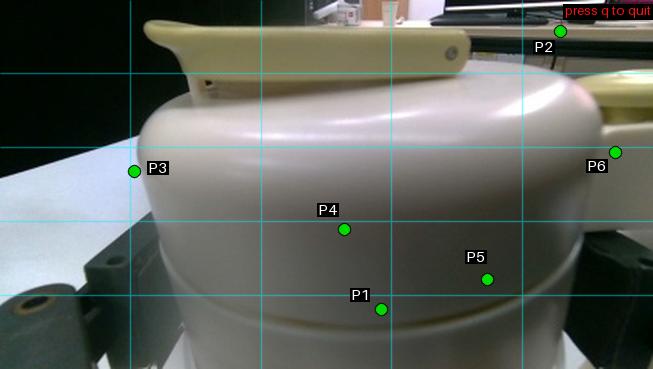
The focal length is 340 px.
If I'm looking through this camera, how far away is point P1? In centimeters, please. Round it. 5
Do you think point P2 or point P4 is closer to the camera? point P4
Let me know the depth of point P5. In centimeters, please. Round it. 5
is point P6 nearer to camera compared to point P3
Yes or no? yes
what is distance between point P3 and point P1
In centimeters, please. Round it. 41
